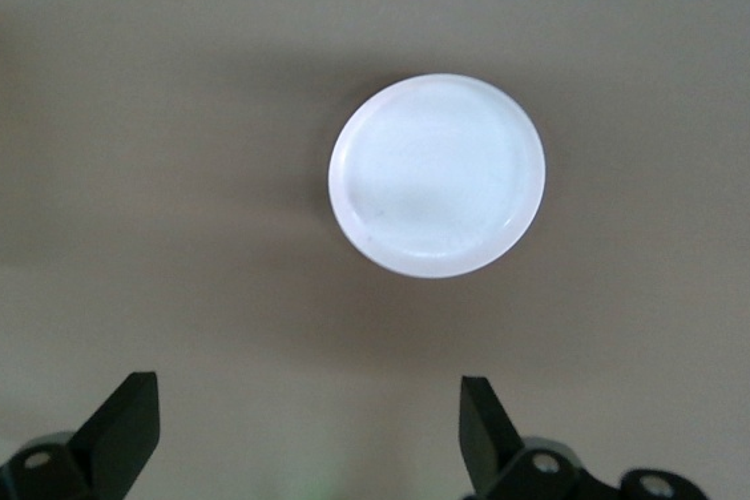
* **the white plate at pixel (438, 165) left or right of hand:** Right.
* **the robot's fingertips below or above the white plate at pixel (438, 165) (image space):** Below.
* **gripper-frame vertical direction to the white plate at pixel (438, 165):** Up.
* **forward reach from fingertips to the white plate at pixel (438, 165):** 29.3 centimetres.
